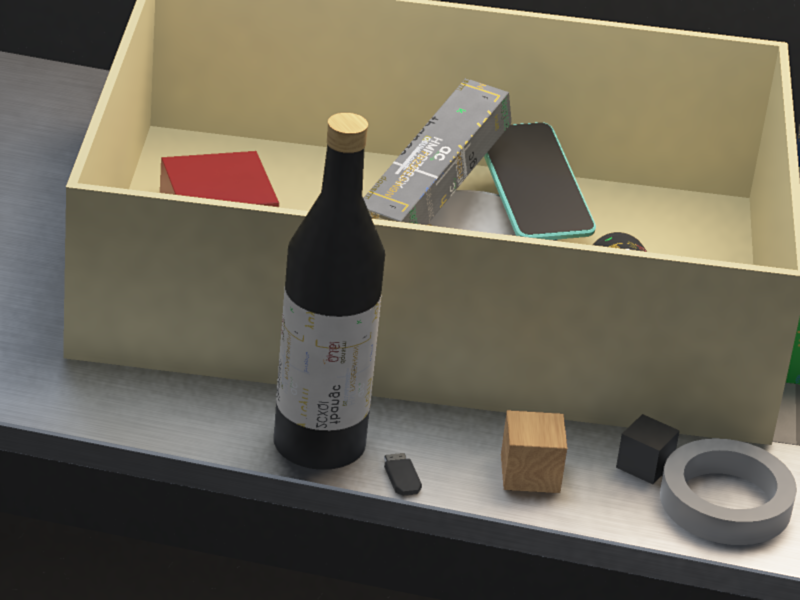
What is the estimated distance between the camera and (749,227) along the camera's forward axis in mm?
2389

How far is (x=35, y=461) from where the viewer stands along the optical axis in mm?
3118

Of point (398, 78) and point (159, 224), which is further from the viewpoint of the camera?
point (398, 78)

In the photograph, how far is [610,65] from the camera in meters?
2.367

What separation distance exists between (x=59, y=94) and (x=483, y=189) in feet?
1.429

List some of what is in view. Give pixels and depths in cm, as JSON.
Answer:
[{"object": "box", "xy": [441, 155], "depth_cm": 225.3}]

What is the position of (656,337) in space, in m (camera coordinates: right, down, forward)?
(0.210, 0.031, 2.060)

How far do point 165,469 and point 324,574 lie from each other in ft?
3.652

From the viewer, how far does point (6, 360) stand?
6.935 feet

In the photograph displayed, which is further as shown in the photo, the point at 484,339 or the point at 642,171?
the point at 642,171

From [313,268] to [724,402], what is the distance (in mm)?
389

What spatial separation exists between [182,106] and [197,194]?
7.56 inches

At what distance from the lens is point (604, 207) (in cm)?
239.6

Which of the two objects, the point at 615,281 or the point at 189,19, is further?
the point at 189,19

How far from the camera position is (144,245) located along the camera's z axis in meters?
2.053

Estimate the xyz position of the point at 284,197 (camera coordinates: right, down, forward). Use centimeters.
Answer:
(-10.8, -9.6, 236.0)

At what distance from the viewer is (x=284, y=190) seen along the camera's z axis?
237.1cm

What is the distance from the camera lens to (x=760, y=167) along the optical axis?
2.373 metres
